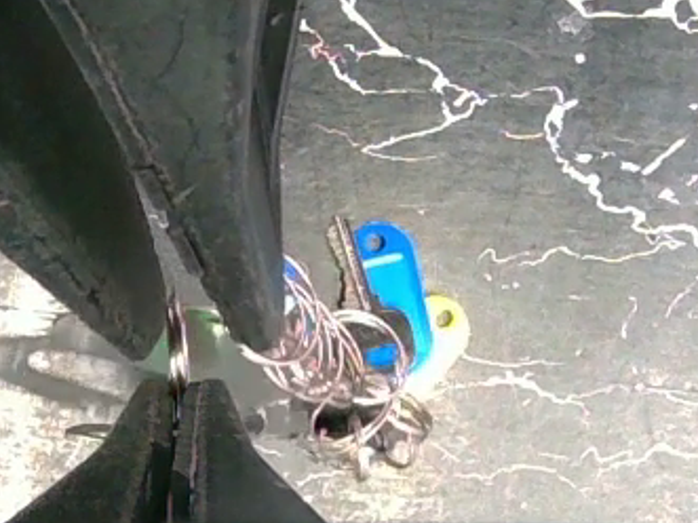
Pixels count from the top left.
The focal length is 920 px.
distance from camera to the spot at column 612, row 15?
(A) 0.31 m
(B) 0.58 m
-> A
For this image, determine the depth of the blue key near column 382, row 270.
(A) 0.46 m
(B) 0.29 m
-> B
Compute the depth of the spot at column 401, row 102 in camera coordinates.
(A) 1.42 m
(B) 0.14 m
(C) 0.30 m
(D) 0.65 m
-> C
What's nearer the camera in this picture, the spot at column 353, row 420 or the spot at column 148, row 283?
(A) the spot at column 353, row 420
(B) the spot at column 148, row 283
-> B
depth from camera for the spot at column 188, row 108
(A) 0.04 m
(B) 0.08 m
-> B
